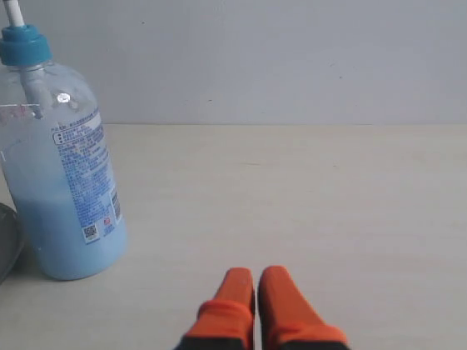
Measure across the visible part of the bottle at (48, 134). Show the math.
Real span ≈ 20.0 cm
Opposite edges: (8, 25), (99, 272)
Span in pixels = √((99 − 8)² + (272 − 25)²) = 263 px
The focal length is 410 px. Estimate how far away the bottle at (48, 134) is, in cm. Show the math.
Distance from the camera = focal length × real span / span in pixels = 410 × 20.0 / 263 = 31.2 cm
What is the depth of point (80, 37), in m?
0.589
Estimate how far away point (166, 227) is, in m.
0.431
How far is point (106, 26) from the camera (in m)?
0.576
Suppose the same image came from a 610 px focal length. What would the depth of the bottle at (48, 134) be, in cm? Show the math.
Distance from the camera = focal length × real span / span in pixels = 610 × 20.0 / 263 = 46.4 cm
